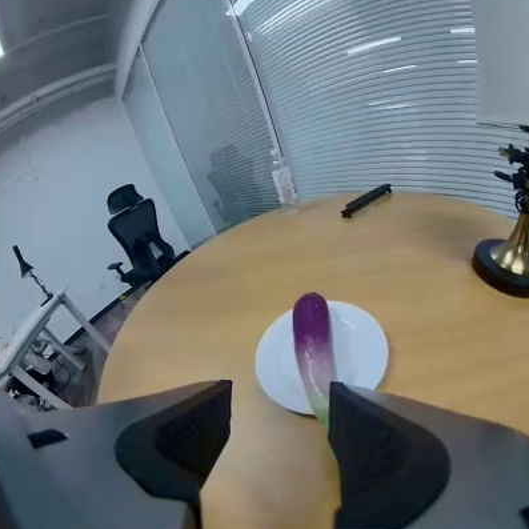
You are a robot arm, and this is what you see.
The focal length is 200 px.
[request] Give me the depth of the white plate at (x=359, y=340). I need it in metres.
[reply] 0.224 metres
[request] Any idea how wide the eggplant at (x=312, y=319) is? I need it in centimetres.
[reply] 3.6 centimetres
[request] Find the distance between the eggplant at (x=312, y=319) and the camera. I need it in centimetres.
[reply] 22.1 centimetres
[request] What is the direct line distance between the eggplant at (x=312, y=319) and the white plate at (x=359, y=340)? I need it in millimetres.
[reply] 63 millimetres
